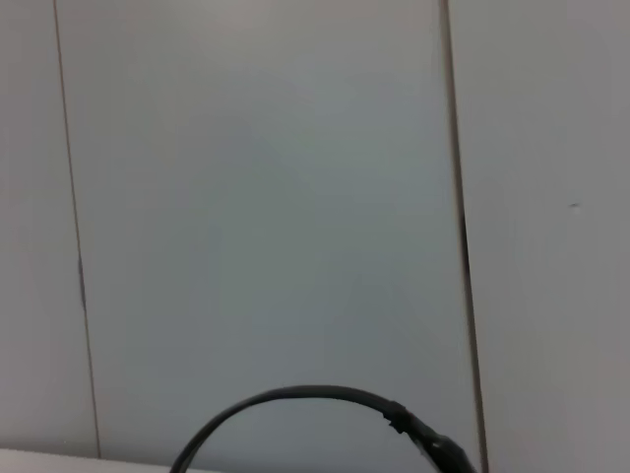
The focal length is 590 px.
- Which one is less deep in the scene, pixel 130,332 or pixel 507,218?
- Pretty sure it's pixel 507,218.
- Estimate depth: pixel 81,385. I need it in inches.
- Around 24.4 inches.
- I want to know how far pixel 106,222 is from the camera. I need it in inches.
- Somewhere near 23.5 inches.
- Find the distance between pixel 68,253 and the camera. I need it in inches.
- Maybe 24.3 inches.
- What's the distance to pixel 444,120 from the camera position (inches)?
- 17.6 inches.
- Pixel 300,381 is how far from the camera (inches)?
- Approximately 20.1 inches.
